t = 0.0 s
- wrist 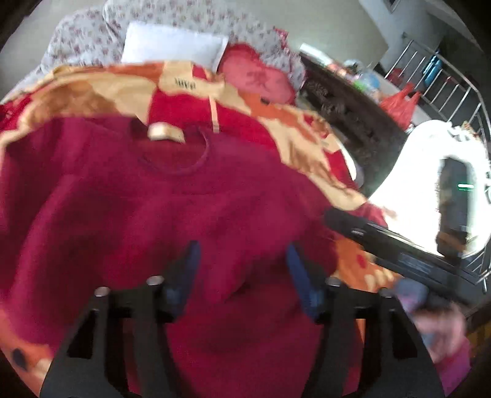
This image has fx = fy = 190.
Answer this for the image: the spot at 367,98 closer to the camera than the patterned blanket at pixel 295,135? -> no
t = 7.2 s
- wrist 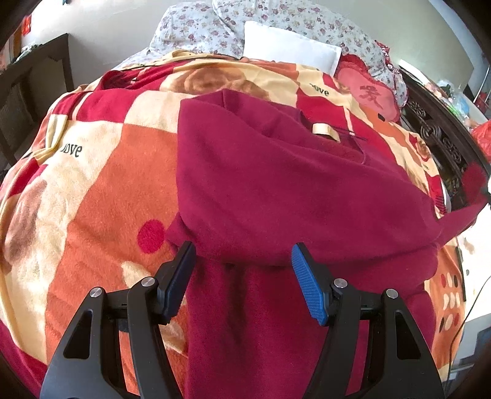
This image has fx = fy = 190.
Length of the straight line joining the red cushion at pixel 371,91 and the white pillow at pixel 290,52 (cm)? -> 40.4cm
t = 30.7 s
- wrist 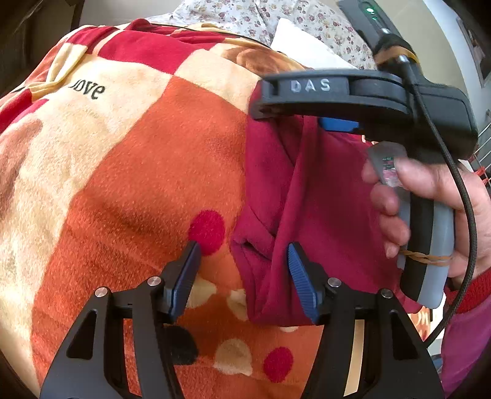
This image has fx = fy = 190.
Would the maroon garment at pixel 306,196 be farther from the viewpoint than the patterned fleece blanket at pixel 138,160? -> yes
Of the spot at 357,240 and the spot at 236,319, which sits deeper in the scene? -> the spot at 357,240
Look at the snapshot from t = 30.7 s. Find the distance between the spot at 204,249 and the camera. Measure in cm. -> 12.4cm
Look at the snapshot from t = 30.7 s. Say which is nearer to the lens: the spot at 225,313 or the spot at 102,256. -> the spot at 102,256
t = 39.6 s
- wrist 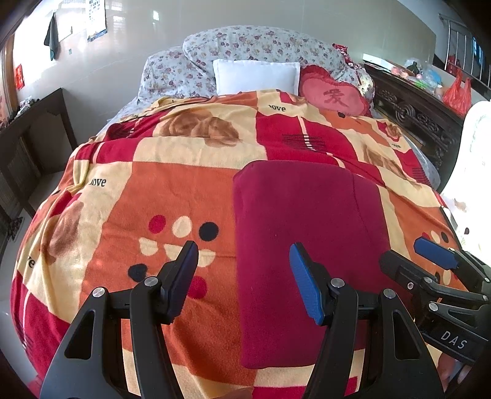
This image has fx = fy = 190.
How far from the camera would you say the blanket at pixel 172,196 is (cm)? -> 26.6cm
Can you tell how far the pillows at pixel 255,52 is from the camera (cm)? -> 69.1cm
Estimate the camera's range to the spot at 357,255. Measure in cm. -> 17.2cm
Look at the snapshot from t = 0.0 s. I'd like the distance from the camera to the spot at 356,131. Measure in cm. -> 89.6cm
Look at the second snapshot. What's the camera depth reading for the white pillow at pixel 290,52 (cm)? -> 52.7cm
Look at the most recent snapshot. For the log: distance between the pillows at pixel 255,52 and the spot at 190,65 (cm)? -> 30.9cm
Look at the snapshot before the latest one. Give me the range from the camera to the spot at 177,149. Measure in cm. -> 13.7cm
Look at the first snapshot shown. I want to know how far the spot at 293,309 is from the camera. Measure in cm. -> 16.4cm
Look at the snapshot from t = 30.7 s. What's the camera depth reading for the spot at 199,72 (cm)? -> 15.3cm
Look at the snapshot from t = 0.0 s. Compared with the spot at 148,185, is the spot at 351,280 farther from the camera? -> yes
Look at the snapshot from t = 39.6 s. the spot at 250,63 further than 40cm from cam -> yes
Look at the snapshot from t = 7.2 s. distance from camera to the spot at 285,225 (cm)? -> 16.2cm
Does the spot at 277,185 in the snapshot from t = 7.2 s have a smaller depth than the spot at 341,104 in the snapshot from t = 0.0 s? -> yes
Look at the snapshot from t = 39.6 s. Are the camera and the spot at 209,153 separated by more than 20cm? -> yes
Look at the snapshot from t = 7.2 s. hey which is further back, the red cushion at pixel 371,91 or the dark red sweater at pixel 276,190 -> the red cushion
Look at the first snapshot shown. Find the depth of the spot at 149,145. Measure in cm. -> 18.9cm
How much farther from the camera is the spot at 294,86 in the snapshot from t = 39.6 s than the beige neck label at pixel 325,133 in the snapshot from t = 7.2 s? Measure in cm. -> 47.7cm
